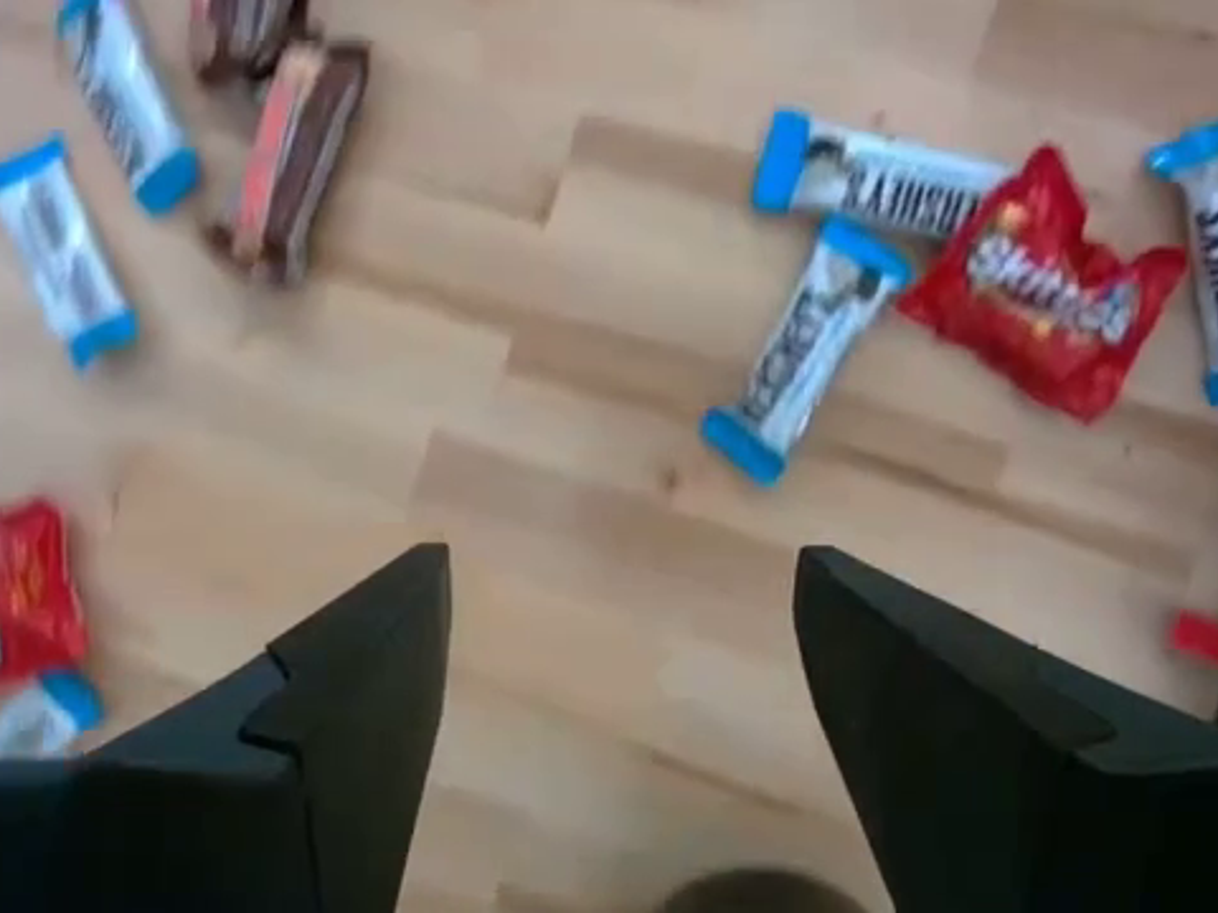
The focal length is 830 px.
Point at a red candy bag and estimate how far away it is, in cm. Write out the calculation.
Pixel: (1031, 292)
Edge pixels: (968, 222), (1135, 355)
Size in the image = sqrt((1135 - 968)^2 + (355 - 222)^2) = 213 px
Actual size ≈ 7.2 cm
Depth = focal length * actual size / size in the image = 830 * 7.2 / 213 = 28.1 cm
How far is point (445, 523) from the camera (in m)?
0.323
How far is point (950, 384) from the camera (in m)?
0.291
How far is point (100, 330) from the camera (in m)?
0.324
